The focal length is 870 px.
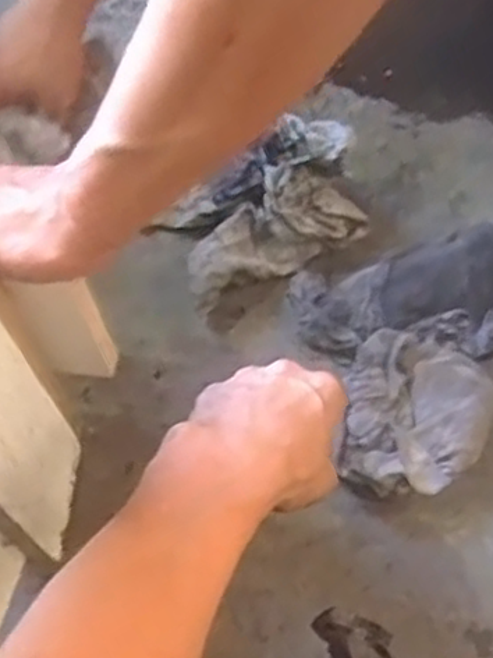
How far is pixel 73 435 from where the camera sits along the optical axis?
649mm

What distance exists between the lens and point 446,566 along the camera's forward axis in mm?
598

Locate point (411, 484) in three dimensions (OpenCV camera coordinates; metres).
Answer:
(0.116, 0.109, 0.599)

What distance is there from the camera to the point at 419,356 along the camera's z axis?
0.63 meters

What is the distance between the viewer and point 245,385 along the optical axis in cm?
45.9

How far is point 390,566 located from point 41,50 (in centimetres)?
47.4

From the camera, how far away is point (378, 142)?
2.596ft

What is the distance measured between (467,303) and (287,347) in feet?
0.47

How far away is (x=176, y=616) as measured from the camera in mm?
284

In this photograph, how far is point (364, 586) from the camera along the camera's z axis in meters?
0.60

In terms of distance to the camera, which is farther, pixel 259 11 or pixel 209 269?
pixel 209 269

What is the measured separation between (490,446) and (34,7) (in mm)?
477

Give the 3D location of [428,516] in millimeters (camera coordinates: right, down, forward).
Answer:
(132, 136, 613)

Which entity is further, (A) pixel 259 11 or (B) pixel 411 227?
(B) pixel 411 227

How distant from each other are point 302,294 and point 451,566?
9.55 inches

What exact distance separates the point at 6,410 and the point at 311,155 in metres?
0.30

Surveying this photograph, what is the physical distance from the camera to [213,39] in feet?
1.35

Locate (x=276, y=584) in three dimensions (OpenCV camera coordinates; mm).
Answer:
(21, 183, 604)

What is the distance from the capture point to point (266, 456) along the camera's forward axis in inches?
15.49

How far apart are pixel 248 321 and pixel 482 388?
0.639ft
